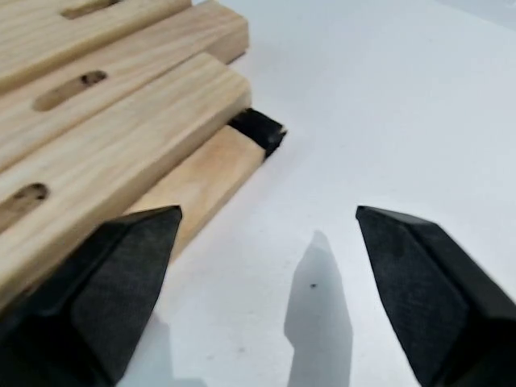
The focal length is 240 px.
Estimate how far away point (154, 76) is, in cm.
12.1
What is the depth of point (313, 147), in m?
0.136
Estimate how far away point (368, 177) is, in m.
0.129
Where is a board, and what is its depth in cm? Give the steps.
Pixel: (102, 164)
Opposite edges: (71, 131), (130, 203)
Span in the image = sqrt((130 - 71)^2 + (203 - 131)^2) = 93 px
Real span ≈ 3.7 cm
Depth = focal length * real span / span in the image = 240 * 3.7 / 93 = 9.5 cm
